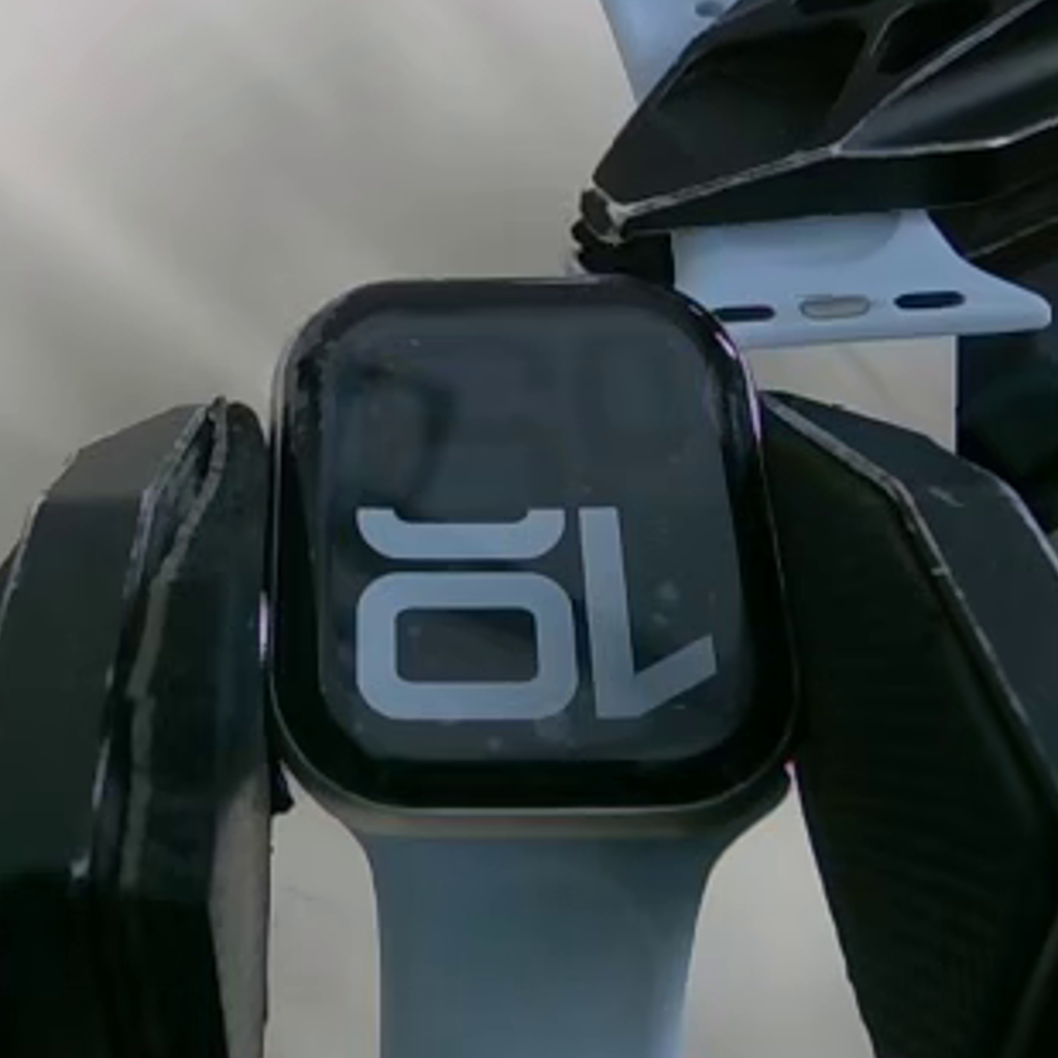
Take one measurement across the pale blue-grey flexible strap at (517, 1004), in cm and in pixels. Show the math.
Physical size ≈ 2.0 cm
Endpoints: (381, 1004), (683, 1004)
Size in the image = 683 - 381 = 302 px
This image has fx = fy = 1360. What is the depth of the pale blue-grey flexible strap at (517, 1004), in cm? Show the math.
Depth = focal length × physical size / size in the image = 1360 × 2.0 / 302 = 9.0 cm
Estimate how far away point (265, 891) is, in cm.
8.4
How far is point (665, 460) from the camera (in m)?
0.090
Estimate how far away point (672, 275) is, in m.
0.110
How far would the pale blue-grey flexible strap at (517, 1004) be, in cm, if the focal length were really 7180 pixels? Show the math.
Depth = focal length × physical size / size in the image = 7180 × 2.0 / 302 = 47.5 cm
